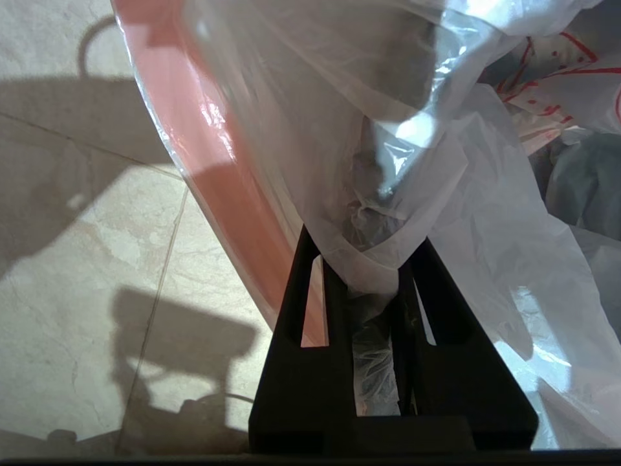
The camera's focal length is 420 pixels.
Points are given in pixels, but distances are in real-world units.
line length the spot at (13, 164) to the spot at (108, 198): 3.4 inches.
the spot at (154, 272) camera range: 16.8 inches.
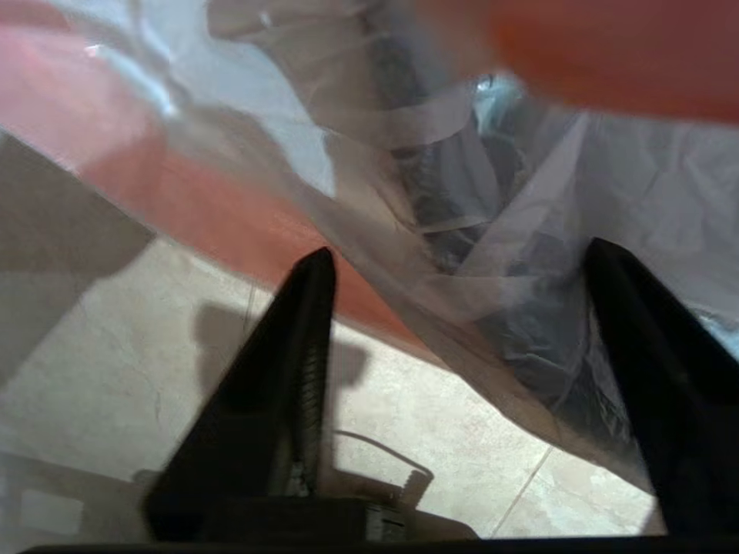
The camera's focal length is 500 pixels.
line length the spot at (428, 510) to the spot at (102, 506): 14.5 inches.
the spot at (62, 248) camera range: 17.1 inches.
